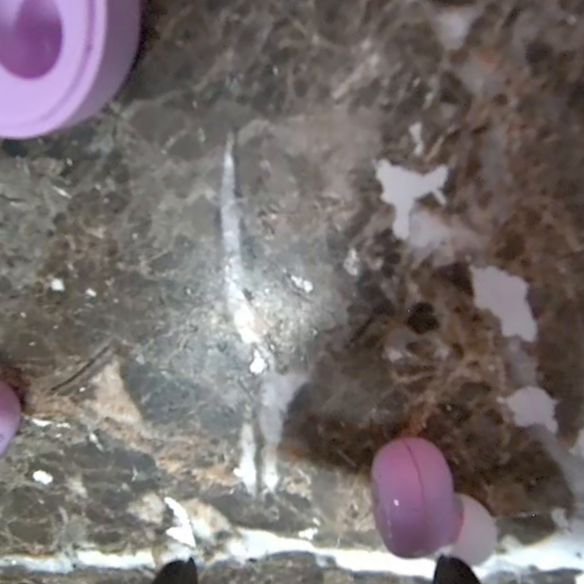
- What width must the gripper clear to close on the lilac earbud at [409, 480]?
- 15 mm.
